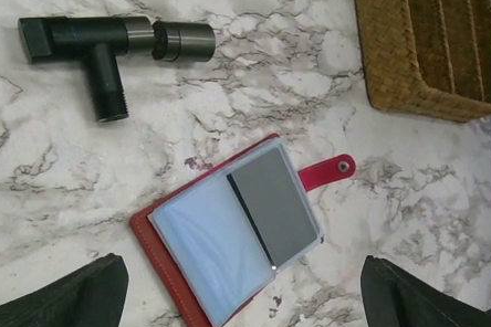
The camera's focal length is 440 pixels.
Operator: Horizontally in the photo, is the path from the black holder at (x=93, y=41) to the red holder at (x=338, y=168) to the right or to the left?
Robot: right
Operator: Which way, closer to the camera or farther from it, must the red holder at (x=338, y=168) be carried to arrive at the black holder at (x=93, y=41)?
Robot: closer
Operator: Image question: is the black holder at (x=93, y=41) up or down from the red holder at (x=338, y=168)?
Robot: up
